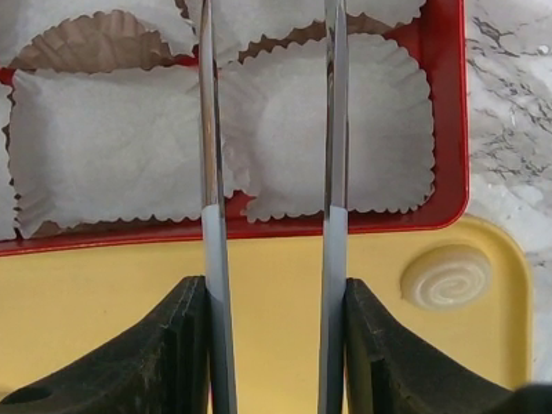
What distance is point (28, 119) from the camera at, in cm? 22.0 cm.
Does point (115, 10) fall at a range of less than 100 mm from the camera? No.
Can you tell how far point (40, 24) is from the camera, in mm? 216 mm.
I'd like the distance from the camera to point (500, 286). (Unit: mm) 233 mm.
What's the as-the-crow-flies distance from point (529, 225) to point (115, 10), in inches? 7.7 in.
